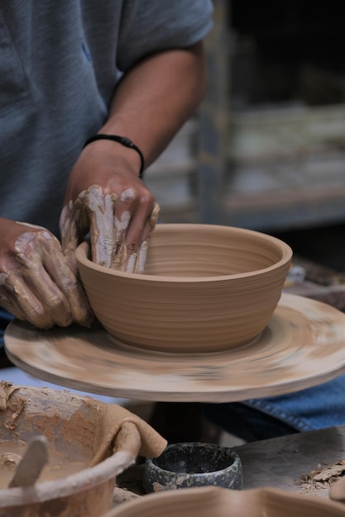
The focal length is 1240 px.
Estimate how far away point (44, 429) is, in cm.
116.1
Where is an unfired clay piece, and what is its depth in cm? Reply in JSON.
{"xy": [192, 288], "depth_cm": 127.1}
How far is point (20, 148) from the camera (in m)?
1.601
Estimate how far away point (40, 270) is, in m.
1.346
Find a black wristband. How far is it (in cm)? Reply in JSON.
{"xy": [123, 143], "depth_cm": 155.9}
